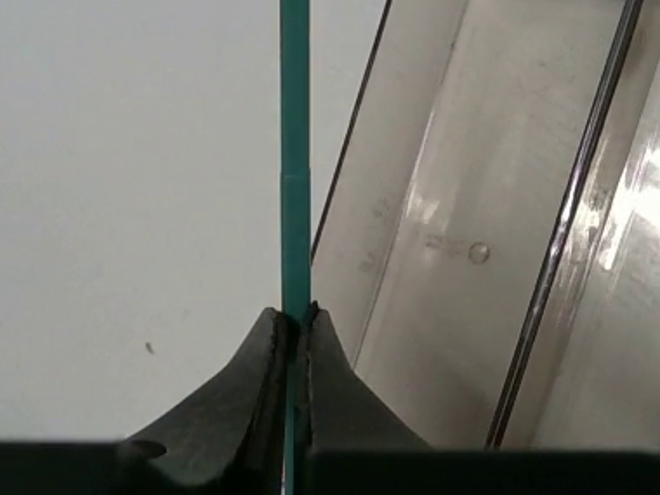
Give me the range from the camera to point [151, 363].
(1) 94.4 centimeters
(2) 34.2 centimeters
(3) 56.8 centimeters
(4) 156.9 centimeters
2
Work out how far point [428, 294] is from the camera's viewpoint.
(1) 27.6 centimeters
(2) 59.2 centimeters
1
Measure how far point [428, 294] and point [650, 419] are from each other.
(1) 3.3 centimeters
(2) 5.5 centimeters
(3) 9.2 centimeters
3
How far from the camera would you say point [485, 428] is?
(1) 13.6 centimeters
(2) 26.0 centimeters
2
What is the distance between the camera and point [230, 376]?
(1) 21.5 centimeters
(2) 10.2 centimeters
2
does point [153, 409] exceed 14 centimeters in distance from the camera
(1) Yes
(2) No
1
